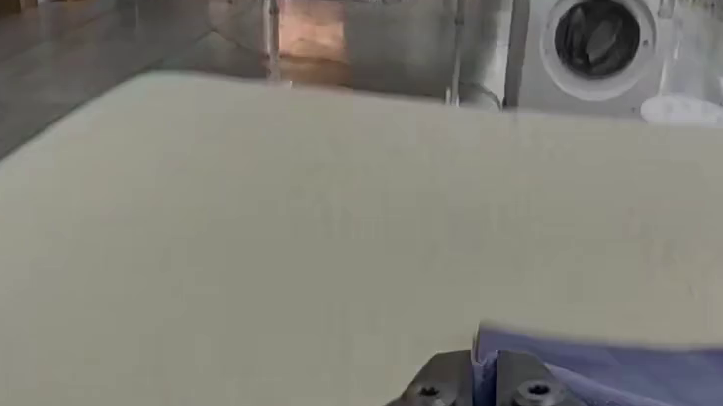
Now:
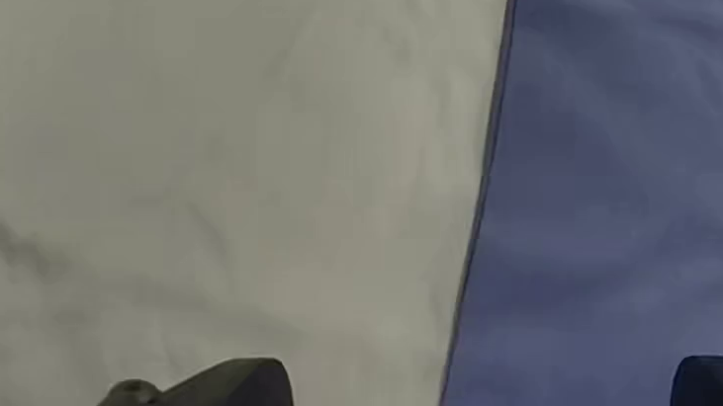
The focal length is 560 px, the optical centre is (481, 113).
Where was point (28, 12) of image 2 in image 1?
out of view
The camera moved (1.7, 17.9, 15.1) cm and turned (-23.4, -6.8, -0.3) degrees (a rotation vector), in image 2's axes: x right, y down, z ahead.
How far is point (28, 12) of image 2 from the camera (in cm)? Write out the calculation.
In image 1: out of view, so can't triangulate
Depth ≈ 24.8 cm
